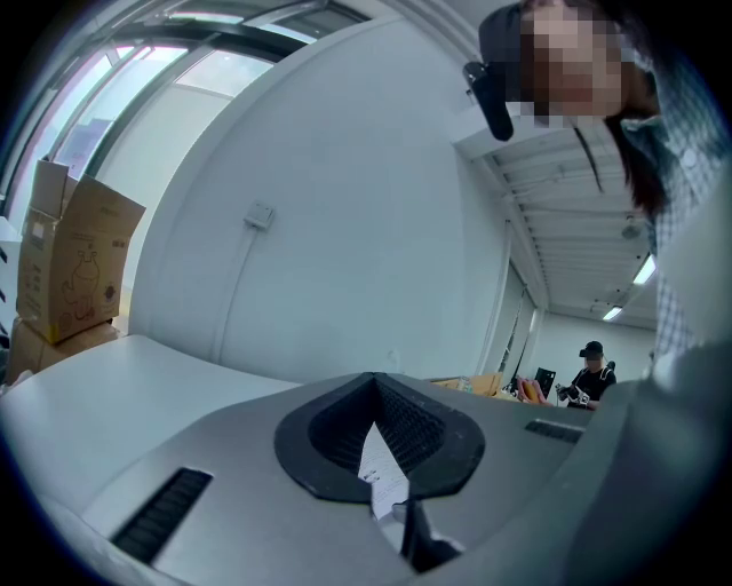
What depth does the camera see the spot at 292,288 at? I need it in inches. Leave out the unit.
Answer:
23.4
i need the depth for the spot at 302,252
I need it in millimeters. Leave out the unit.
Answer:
599
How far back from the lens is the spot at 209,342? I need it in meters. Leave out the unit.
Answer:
0.457
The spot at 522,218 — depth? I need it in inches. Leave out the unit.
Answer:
61.7
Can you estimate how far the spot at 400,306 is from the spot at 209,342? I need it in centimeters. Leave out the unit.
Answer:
81.5
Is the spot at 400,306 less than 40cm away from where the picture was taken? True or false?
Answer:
False
